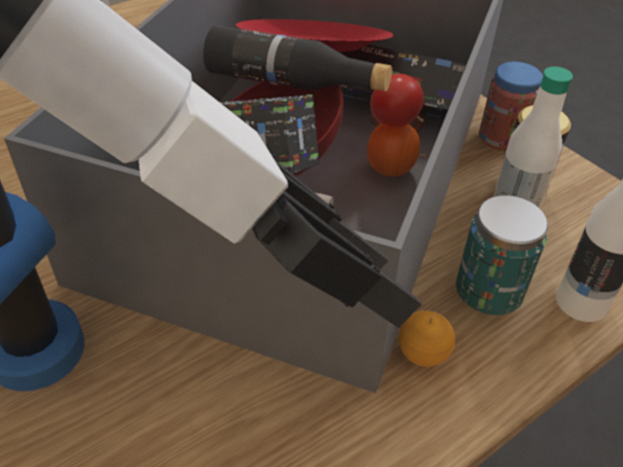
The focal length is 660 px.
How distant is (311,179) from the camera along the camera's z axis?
3.094 ft

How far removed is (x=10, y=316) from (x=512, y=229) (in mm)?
516

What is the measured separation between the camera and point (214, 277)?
2.197 ft

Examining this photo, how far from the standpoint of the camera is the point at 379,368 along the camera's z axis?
0.672 metres

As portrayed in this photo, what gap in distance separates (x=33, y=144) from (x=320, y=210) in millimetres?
348

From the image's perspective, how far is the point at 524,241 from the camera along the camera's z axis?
69.6cm

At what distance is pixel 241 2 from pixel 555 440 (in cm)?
107.9

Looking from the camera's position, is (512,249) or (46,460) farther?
(512,249)

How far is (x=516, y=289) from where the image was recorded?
29.36 inches

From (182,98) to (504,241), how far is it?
1.512 ft

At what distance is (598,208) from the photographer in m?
0.699

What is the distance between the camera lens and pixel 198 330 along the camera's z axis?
749 millimetres

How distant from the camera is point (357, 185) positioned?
937 millimetres

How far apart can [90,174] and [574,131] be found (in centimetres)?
192.3

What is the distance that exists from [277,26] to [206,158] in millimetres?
769

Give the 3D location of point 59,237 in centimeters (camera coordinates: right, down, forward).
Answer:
(-27.7, 0.5, 72.5)

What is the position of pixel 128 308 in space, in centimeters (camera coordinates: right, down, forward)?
(-21.4, 8.8, 77.3)

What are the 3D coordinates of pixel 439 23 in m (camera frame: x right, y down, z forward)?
(0.199, -0.328, 1.035)

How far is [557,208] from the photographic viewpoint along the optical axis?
0.918 metres
